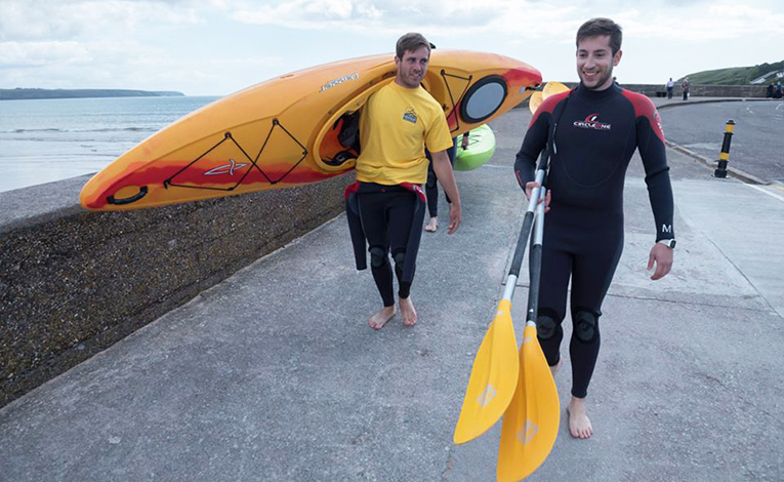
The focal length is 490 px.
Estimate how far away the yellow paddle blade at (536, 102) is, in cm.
513.5
